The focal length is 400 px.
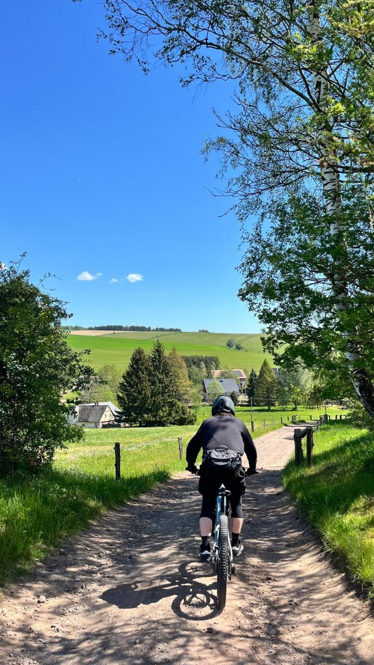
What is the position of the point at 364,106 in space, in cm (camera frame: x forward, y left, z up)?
(419, -185, 235)

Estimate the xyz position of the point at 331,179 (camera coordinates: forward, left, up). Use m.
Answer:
(6.87, -2.47, 2.62)

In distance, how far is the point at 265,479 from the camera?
502 inches

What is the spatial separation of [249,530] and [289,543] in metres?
0.94

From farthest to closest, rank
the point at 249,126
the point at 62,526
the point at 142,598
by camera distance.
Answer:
1. the point at 249,126
2. the point at 62,526
3. the point at 142,598

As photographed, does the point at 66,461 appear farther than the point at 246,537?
Yes

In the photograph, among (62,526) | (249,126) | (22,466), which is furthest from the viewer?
(249,126)

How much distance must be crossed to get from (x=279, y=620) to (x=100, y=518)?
417cm

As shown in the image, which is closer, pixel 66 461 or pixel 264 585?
pixel 264 585

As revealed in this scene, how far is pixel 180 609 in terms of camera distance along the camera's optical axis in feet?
12.2

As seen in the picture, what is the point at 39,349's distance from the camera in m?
7.03

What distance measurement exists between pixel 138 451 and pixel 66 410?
16444mm

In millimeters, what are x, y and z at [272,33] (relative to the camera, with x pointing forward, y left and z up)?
(6952, -1467, 5147)

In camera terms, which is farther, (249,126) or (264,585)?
(249,126)

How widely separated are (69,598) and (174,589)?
3.69 ft

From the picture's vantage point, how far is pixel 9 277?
25.1 ft

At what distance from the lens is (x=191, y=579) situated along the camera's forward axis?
4410 mm

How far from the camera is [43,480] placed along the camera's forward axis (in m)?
6.78

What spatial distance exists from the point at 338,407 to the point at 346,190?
42.2ft

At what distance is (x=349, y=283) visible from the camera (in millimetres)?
5659

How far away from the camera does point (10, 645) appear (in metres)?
3.26

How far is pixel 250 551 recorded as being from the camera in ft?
18.0

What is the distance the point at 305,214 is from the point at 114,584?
552cm
